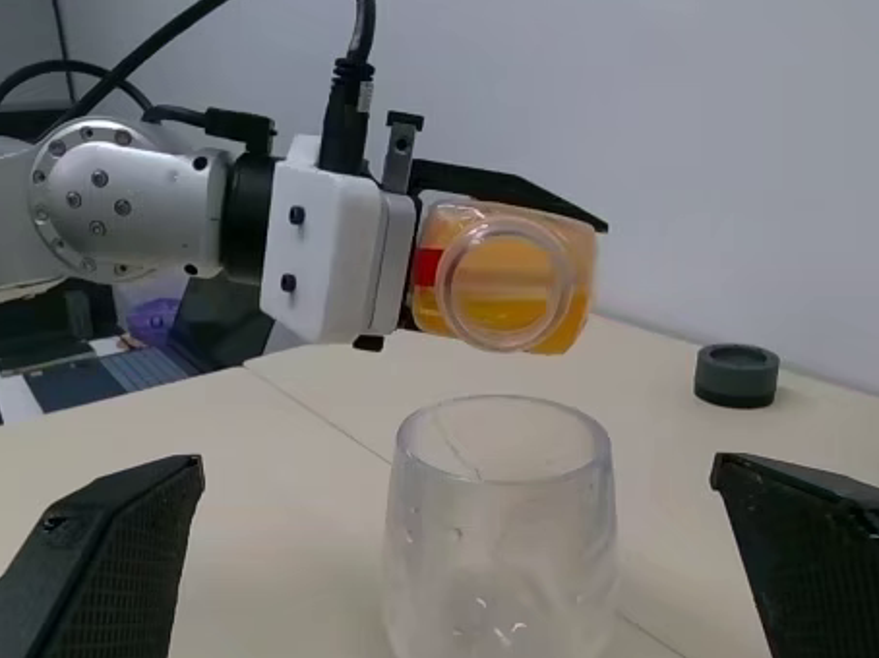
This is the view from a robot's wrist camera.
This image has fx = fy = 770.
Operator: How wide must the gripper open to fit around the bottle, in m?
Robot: 0.054
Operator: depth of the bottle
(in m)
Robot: 0.229
